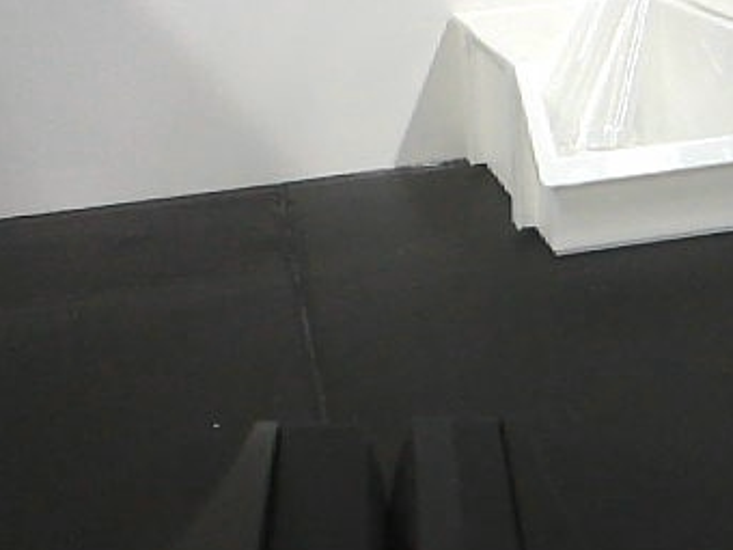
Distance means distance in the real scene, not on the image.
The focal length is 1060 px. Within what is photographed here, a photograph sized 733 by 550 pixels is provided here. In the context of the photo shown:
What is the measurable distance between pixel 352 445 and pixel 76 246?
64.8cm

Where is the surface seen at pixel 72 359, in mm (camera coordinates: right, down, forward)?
(-157, 44, 575)

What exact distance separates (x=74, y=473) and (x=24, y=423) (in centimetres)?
5.9

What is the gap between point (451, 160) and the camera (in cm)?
82.3

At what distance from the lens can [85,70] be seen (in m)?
0.761

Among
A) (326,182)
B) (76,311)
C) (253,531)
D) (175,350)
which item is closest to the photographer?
(253,531)

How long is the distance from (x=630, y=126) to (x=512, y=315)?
259mm

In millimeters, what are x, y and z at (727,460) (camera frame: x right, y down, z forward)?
(148, 76, 439)

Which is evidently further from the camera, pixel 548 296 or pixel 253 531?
pixel 548 296

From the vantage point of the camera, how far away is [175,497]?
1.482ft

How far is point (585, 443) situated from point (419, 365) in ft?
0.344

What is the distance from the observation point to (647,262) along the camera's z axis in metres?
0.618

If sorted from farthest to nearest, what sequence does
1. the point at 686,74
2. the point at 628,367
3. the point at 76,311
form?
the point at 686,74 > the point at 76,311 > the point at 628,367

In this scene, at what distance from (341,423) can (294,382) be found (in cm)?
4.8

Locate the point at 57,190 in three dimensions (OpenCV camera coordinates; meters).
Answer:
(-0.230, -0.063, 0.795)

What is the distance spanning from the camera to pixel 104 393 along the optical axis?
0.539m

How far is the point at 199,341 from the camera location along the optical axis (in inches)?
22.84

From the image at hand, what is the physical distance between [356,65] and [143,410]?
362mm

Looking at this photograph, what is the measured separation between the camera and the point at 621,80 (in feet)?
2.523

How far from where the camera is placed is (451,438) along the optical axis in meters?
0.109

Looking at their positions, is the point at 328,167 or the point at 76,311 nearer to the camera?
the point at 76,311

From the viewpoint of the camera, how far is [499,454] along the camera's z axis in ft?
0.349

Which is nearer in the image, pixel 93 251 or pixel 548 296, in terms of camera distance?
pixel 548 296
